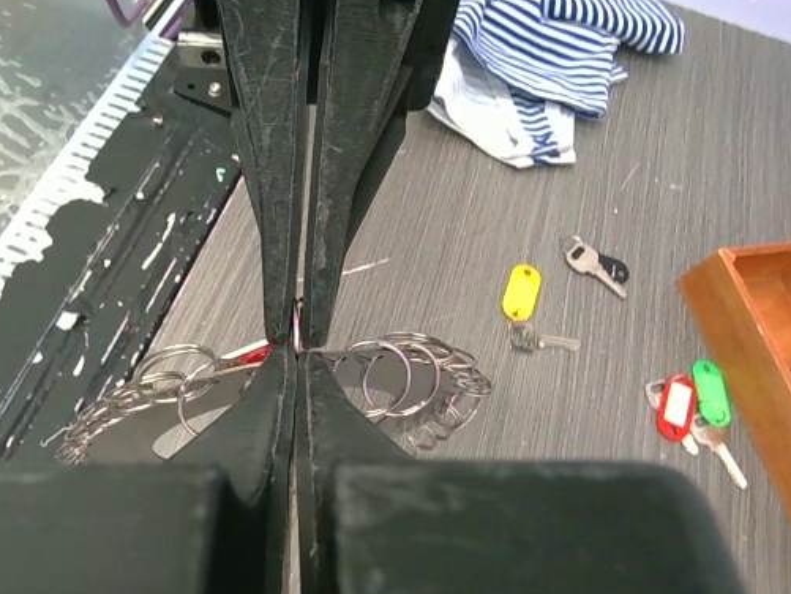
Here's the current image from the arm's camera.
Q1. Which side of the image, left or right, is farther from the yellow tag at (523,286)?
1) left 2) right
A1. 1

Q2. With zero at the image's left edge, would a horizontal ruler reading at the yellow tag at (523,286) exceed one at the red-tagged key at (678,408)?
1) no 2) yes
A2. 1

Q3. With scissors working up from the picture's bottom, which of the yellow tag at (523,286) or the red-tagged key at (678,408) do they reach first?
1) the yellow tag 2) the red-tagged key
A3. 2

